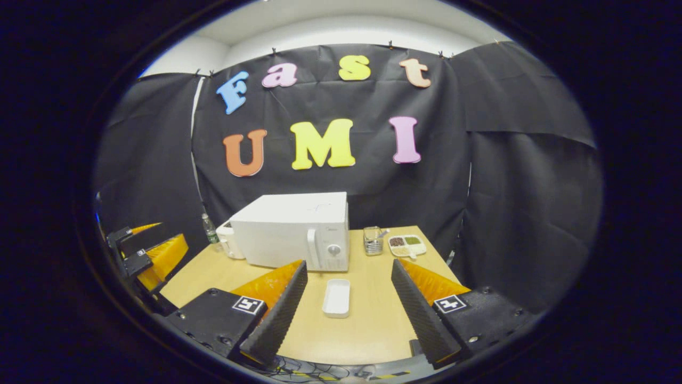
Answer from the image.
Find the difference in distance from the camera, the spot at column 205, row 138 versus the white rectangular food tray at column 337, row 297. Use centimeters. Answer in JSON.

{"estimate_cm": 38.6}

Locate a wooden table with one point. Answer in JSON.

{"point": [373, 320]}

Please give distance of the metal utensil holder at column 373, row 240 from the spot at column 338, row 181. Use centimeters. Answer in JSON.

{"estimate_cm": 43.7}

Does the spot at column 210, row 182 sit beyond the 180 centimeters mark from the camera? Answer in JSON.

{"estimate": false}

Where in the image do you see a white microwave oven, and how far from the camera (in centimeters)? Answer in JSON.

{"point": [295, 229], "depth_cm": 51.1}

